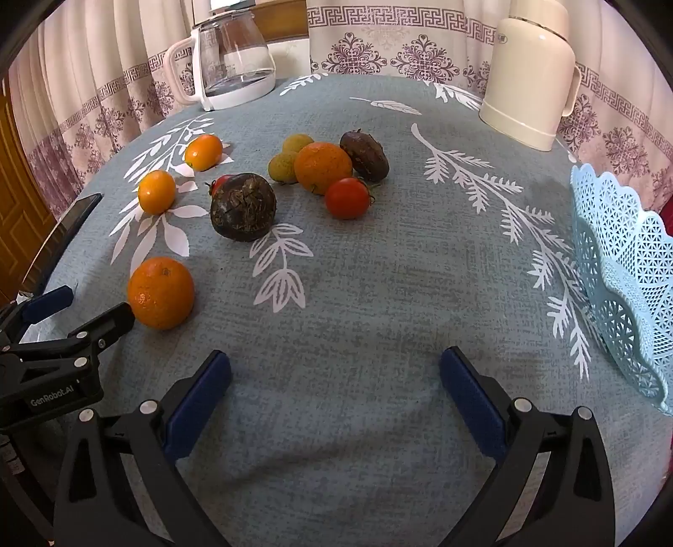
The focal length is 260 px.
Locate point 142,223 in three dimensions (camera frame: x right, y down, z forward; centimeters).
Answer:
(-17.0, -4.8, 18.0)

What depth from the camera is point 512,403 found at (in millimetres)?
62

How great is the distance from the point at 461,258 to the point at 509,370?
68mm

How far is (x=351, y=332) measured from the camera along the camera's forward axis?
0.117m

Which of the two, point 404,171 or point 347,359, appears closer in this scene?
point 347,359

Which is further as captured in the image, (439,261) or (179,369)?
(439,261)

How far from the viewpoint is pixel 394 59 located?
0.396 m

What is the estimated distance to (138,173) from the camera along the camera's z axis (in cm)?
24.0

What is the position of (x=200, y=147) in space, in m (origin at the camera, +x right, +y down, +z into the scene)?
(-0.129, -0.124, 0.202)

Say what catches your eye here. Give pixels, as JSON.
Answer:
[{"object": "light-blue lattice basket", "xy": [631, 269]}]

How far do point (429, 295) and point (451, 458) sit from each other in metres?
0.080

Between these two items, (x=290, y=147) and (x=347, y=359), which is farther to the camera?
(x=290, y=147)

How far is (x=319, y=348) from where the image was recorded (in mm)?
113

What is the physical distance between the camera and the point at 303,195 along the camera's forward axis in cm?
17.9

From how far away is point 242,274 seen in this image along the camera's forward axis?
14.0 centimetres

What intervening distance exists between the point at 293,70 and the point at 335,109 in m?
0.361

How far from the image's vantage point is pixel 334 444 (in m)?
0.087

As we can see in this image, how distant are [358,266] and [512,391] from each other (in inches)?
4.10
